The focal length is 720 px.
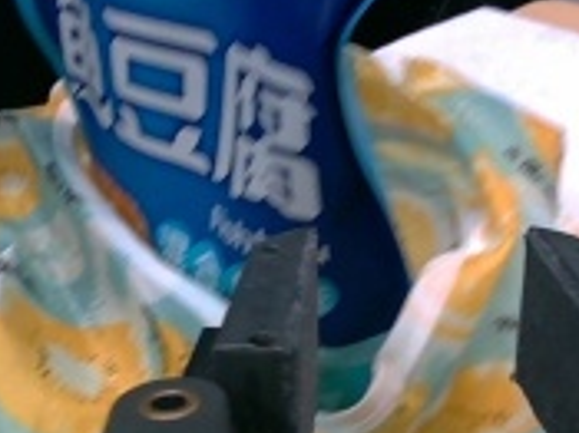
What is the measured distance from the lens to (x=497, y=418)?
152 millimetres

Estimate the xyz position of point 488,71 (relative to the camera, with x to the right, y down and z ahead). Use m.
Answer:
(0.139, -0.101, 0.493)

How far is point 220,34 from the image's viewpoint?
16.6 centimetres

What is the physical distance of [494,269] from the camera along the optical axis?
15.1 cm

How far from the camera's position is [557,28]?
536mm

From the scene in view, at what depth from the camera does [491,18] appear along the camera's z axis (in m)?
0.57

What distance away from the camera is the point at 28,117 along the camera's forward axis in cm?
26.5

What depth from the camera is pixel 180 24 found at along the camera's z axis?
0.17 metres

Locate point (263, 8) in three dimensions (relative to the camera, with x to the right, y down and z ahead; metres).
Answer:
(-0.005, -0.044, 0.156)

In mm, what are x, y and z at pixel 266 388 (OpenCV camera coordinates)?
(-2, 18, 76)

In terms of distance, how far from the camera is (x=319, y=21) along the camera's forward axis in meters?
0.15

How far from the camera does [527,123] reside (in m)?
0.21
